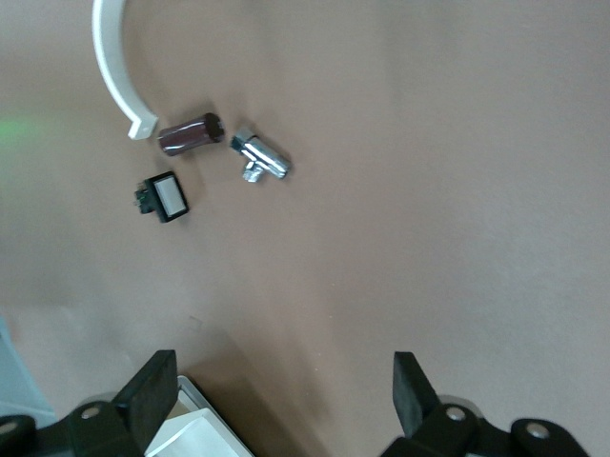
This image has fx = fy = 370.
The range from the camera to the brown cylinder seen at [188, 133] is 34.9 cm.
Of the two, the black switch seen at [164, 198] and the spot at [429, 203], the farther is the black switch seen at [164, 198].
Of the spot at [410, 345] and the spot at [538, 16], the camera is closer to the spot at [538, 16].
The camera is separated from the spot at [308, 100] by 32.2 cm.
